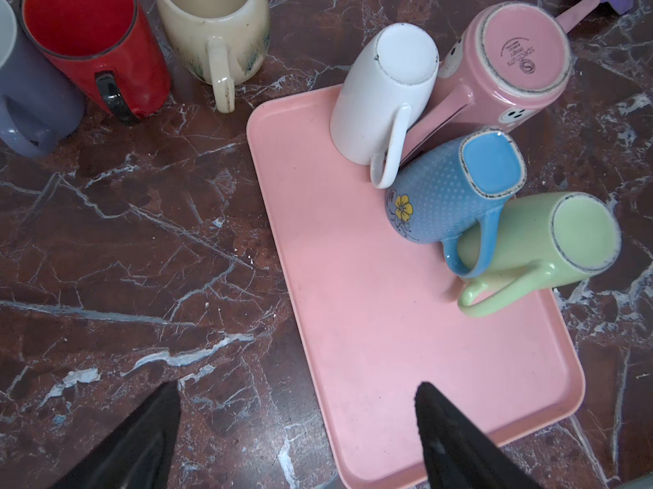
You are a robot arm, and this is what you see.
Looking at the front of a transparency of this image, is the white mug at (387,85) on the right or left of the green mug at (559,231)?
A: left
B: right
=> A
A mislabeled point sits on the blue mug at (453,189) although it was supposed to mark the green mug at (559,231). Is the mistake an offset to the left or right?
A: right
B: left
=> B
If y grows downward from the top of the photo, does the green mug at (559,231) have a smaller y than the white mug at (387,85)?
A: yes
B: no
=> B
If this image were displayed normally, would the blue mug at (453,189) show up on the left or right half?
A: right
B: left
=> A
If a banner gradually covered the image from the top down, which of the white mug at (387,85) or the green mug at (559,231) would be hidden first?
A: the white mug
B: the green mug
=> A
